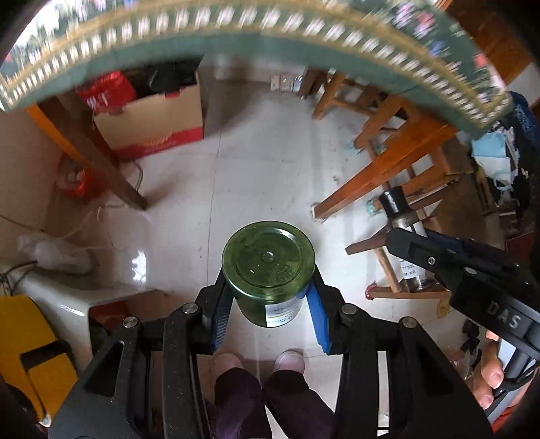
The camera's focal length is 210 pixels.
The actual distance between the spot at pixel <163, 133> and the spot at pixel <322, 378> is close to 43 in.
A straight line from the spot at pixel <325, 239> to the spot at pixel <153, 76> would be 32 in long.
Seen from the camera, the spot at pixel <163, 133> lies at a depth of 25 in.
Between the spot at pixel <221, 106> and the spot at pixel <322, 378>, the one lying at greater depth is the spot at pixel <221, 106>.
